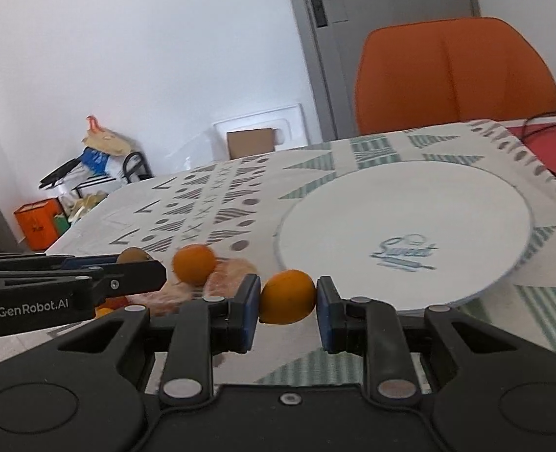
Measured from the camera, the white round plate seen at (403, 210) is 13 inches away.
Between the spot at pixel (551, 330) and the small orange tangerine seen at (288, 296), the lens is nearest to the small orange tangerine seen at (288, 296).
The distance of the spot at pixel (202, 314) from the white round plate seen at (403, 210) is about 11 inches.
